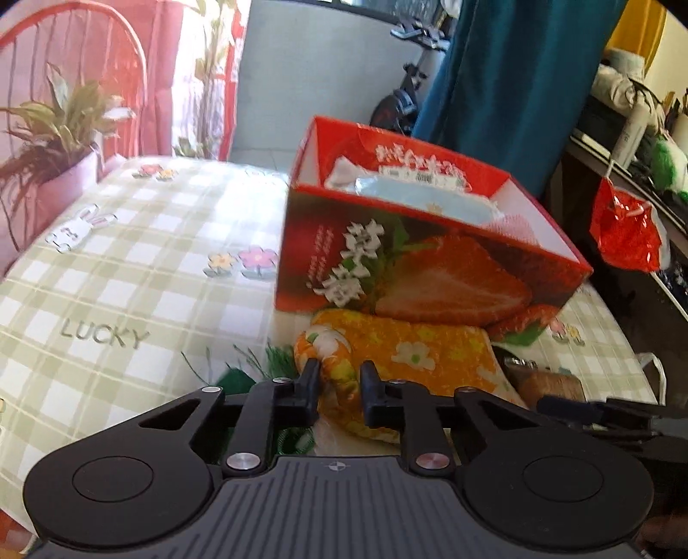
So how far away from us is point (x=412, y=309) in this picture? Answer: 0.294 meters.
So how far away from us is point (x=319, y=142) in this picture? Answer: 0.398 meters.
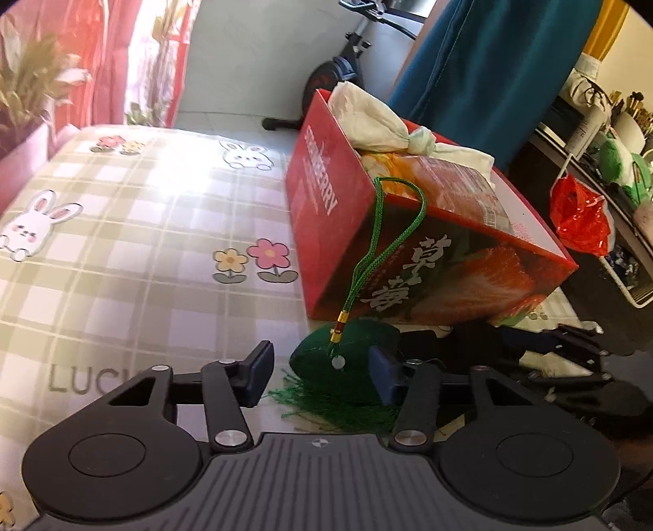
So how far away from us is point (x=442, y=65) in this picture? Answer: 0.398 meters.
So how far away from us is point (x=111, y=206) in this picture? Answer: 0.251 meters.
